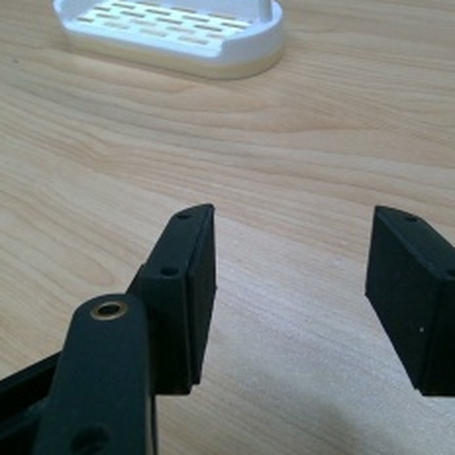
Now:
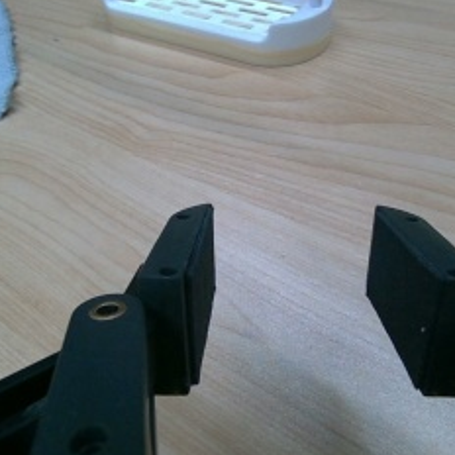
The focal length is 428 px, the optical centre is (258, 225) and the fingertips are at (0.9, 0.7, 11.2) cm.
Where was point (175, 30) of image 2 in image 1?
[133, 48]
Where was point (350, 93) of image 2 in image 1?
[302, 102]
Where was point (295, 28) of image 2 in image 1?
[248, 42]
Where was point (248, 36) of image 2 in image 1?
[203, 51]
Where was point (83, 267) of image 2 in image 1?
[47, 283]
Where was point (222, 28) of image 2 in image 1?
[178, 44]
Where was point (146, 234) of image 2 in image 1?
[108, 247]
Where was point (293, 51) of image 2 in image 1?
[247, 65]
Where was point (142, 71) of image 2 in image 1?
[101, 89]
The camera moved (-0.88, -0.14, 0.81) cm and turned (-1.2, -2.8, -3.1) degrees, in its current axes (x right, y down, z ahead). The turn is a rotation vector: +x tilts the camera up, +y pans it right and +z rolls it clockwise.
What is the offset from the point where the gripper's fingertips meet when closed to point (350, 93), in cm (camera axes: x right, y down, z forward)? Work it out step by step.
In image 1: (302, 102)
Lens distortion: small
Corrected for the turn = (302, 102) rotated by (1.2, 2.8, 3.1) degrees = (331, 95)
Parallax in x = 331 - 350 = -19 px
Pixels from centre = 331 - 258 = 73 px
Depth = (focal length * move right - pixels from centre * move ahead) / parallax = (428 * (-0.88) - 73 * 0.81) / (-19) = (-376.64 - 59.13) / (-19) = -435.77 / (-19) = 22.9 cm
Right of the camera = (x - centre x) * depth / focal length = (350 - 258) * 22.9 / 428 = 4.9 cm
Down from the camera = (y - centre y) * depth / focal length = (93 - 225) * 22.9 / 428 = -7.1 cm
From the fingertips = (right, down, depth) - fingertips = (4.9, -7.1, 22.9) - (0.9, 0.7, 11.2) = (4.0, -7.8, 11.7) cm
Between the fingers? no
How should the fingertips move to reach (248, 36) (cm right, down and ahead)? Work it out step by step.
In image 1: (203, 51)
Lens distortion: small
Corrected for the turn = (203, 51) rotated by (1.2, 2.8, 3.1) degrees = (233, 39)
Parallax in x = 233 - 248 = -15 px
Pixels from centre = 233 - 258 = -25 px
Depth = (focal length * move right - pixels from centre * move ahead) / parallax = (428 * (-0.88) - (-25) * 0.81) / (-15) = (-376.64 - (-20.25)) / (-15) = -356.39 / (-15) = 23.8 cm
Right of the camera = (x - centre x) * depth / focal length = (248 - 258) * 23.8 / 428 = -0.6 cm
Down from the camera = (y - centre y) * depth / focal length = (36 - 225) * 23.8 / 428 = -10.5 cm
From the fingertips = (right, down, depth) - fingertips = (-0.6, -10.5, 23.8) - (0.9, 0.7, 11.2) = (-1.5, -11.2, 12.6) cm
Between the fingers? no
